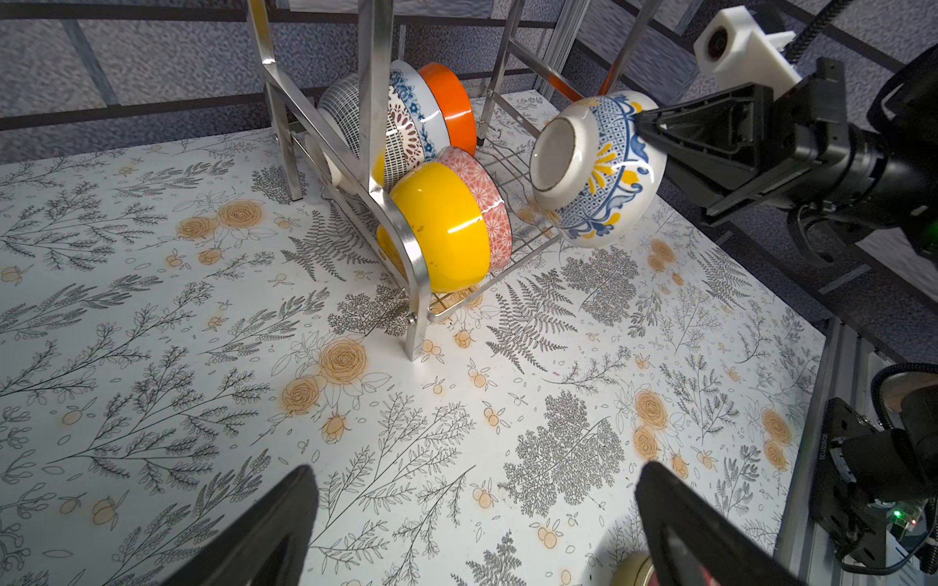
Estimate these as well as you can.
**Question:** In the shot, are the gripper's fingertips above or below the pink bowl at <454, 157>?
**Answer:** below

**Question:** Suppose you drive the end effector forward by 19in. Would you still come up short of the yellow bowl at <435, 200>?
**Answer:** no

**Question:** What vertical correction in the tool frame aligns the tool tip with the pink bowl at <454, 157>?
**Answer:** up 2.2in

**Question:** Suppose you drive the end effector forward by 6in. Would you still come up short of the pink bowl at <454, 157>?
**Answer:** yes

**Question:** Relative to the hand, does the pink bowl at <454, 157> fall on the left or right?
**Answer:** left

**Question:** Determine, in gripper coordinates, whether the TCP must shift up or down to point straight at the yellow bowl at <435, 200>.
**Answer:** up

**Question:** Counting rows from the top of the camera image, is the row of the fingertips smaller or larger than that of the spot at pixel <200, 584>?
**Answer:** smaller

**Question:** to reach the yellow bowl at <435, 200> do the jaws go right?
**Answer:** no

